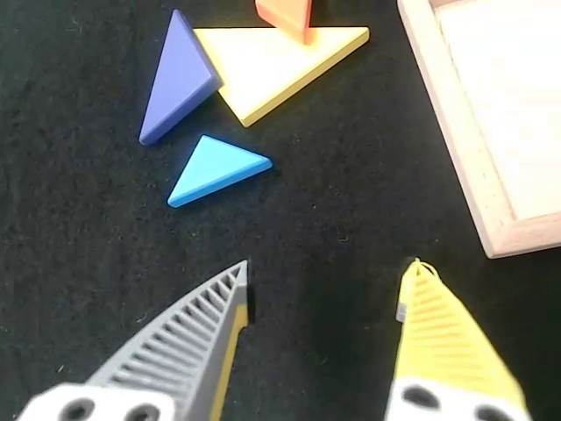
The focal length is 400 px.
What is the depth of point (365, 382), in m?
0.14
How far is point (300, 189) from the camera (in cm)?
16.8
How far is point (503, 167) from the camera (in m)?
0.15
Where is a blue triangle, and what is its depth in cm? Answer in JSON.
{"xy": [215, 169], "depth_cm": 17.1}
